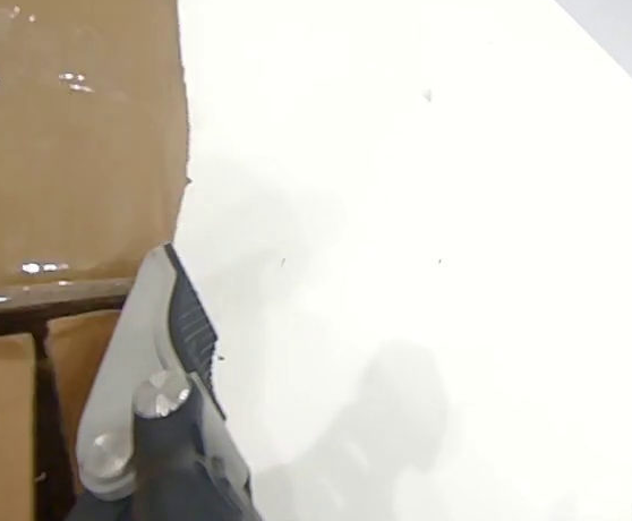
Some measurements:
Ranking pixel column 453, row 403 and pixel column 472, row 160 by depth, the farther comes out as pixel column 472, row 160.
The z-distance from the camera to pixel column 389, row 384 is 241 millimeters.
The camera sees pixel column 355, row 240 at a depth of 263 millimeters.
From the camera's viewpoint, the farther of pixel column 598, row 500 and pixel column 586, row 159 is pixel column 586, row 159.
Relative to the camera, pixel column 438, row 364 sits at a depth of 250 millimeters.
